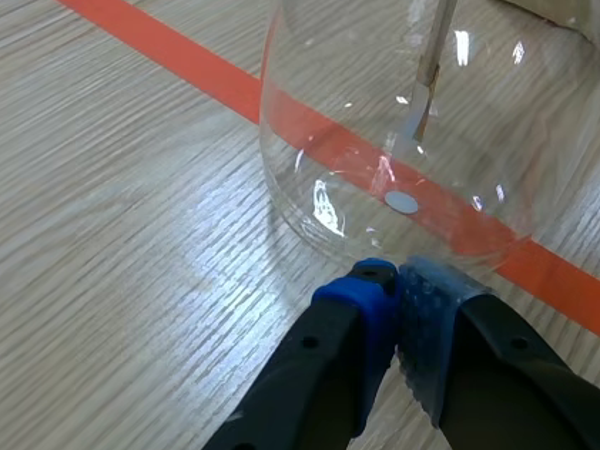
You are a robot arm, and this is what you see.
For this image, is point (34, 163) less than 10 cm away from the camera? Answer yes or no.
no

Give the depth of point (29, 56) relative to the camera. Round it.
24 cm

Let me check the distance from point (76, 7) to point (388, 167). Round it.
16 cm

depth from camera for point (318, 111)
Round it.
21 cm

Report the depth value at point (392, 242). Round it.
17 cm

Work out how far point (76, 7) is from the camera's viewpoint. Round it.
26 cm

